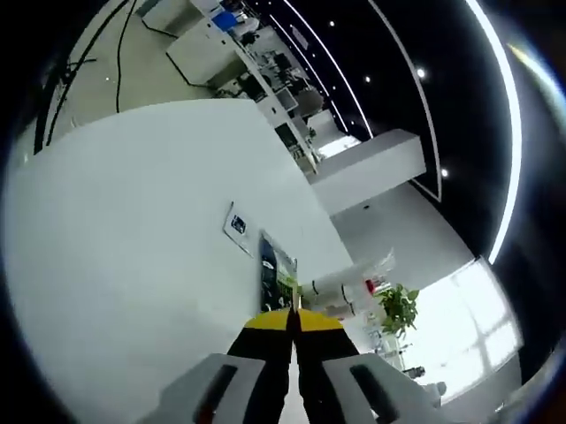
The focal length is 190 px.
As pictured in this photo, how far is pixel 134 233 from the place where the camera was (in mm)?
108

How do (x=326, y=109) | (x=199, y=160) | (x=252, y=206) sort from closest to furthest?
(x=199, y=160) → (x=252, y=206) → (x=326, y=109)

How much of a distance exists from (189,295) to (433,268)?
296.7 cm

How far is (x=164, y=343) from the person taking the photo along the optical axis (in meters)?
0.09

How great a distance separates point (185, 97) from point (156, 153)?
205.1cm

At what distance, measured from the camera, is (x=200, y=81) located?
5.355 feet

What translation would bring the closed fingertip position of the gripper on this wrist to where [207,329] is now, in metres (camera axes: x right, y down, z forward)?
(-0.070, 0.042, 0.008)

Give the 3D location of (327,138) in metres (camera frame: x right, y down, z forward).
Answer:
(1.034, -2.449, 4.871)

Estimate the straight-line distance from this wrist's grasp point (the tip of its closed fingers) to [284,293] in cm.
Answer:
15.6

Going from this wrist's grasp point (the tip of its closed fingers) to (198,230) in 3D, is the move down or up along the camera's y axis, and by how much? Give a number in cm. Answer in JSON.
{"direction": "up", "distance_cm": 4.3}

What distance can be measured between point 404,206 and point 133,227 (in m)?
3.75

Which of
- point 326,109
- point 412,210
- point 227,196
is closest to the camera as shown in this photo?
point 227,196

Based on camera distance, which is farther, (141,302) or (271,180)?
(271,180)

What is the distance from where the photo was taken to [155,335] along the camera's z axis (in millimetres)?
87

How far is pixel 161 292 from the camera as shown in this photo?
0.11 m

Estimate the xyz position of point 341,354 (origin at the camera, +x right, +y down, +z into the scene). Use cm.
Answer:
(2.1, 5.3, 6.1)

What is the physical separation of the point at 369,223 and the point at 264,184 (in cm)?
323.2

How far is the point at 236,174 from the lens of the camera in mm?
313

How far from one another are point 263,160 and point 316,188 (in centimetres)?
237.9

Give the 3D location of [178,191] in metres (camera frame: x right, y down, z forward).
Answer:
(-0.121, -0.035, 0.172)

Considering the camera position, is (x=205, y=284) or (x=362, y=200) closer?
(x=205, y=284)

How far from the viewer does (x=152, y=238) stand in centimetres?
12.4

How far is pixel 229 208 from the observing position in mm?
251

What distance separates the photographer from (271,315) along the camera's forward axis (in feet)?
0.32

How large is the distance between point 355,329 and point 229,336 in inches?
24.53

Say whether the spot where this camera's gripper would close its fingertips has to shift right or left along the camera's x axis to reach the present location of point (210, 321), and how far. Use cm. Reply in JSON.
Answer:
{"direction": "left", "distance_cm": 7.0}

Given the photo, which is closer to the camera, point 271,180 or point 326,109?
point 271,180
